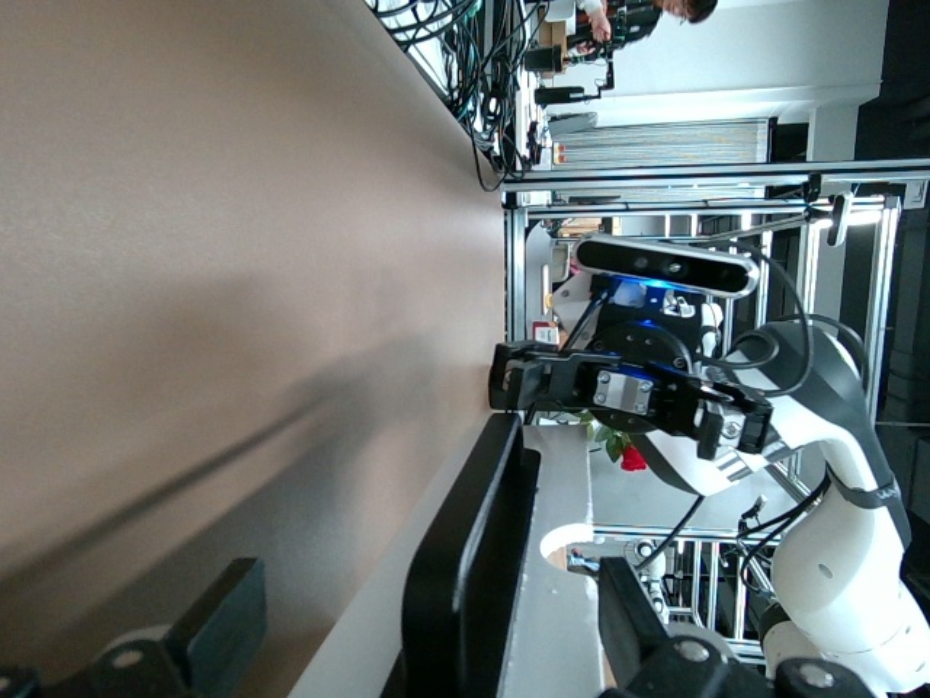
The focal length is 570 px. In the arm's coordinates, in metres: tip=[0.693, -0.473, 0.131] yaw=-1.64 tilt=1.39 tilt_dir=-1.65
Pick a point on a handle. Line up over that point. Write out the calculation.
Handle: pixel (468, 560)
Going straight down, the gripper lands at: (42, 539)
Gap right in the image ≈ -0.019 m (measured in the arm's xy plane; from this camera angle, the point appears right of the landing spot)
Gap up in the image ≈ 0.013 m (measured in the arm's xy plane; from this camera angle, the point appears below the landing spot)
Image right, in the arm's axes = (cos(yaw), sin(yaw)) = (cos(-1.64), sin(-1.64)) = (-0.069, -0.998)
Image up, in the arm's axes = (-sin(yaw), cos(yaw)) = (0.998, -0.069)
Move = gap right · image right + gap up · image up = -0.019 · (-0.069, -0.998) + 0.013 · (0.998, -0.069) = (0.014, 0.018) m
Target = tip + move = (0.693, -0.473) + (0.014, 0.018) = (0.707, -0.455) m
Length of the move = √(0.014² + 0.018²) = 0.023 m
Lined up already (within 0.02 m)? 0.023 ≥ 0.02, so no
